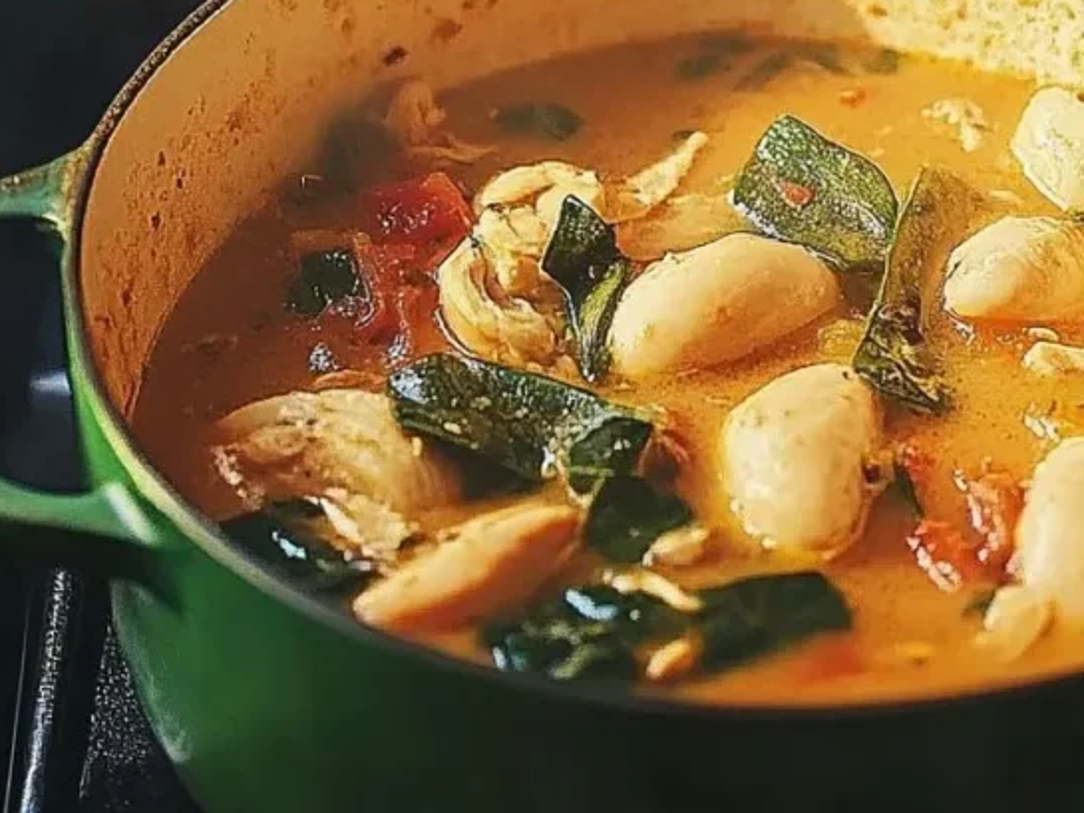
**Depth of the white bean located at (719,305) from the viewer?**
~0.575 m

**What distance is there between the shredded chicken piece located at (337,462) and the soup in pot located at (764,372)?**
~0.085 m

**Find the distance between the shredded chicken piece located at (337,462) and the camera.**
~0.548 m

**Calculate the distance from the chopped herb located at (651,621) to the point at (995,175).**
~0.168 m

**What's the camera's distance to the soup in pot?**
~0.581 m

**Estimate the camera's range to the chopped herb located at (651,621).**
~0.517 m

